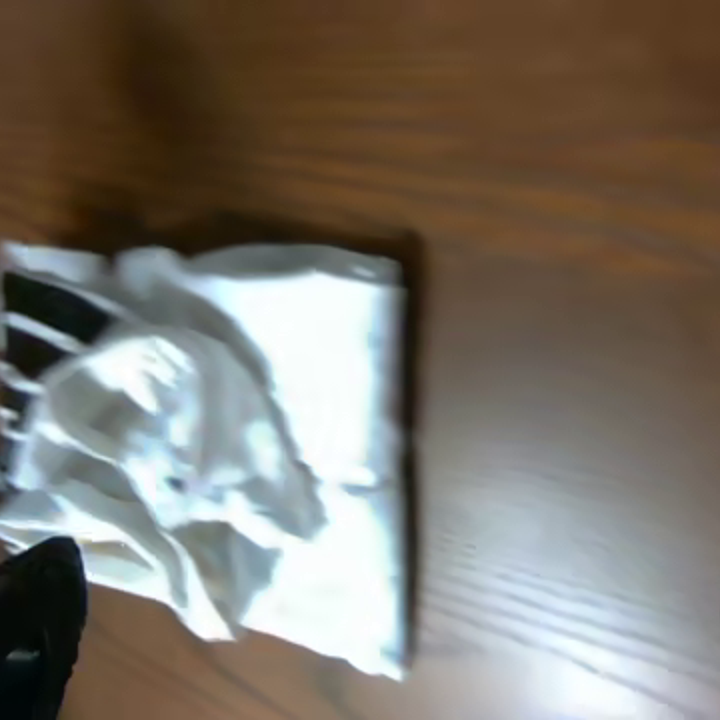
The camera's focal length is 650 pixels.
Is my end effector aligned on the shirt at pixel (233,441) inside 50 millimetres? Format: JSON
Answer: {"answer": false}
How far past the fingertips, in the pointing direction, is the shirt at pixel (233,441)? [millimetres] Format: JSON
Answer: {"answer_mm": 184}
